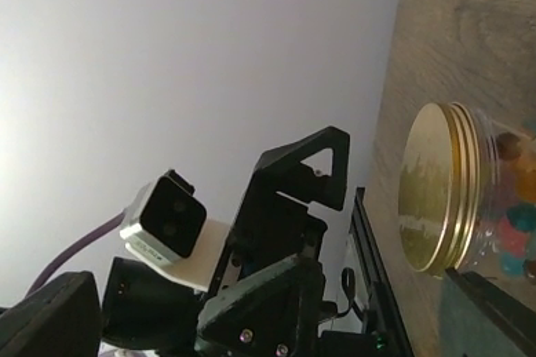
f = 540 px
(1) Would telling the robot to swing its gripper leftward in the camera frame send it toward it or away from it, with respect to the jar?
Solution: Away from it
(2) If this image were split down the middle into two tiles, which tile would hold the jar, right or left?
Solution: Right
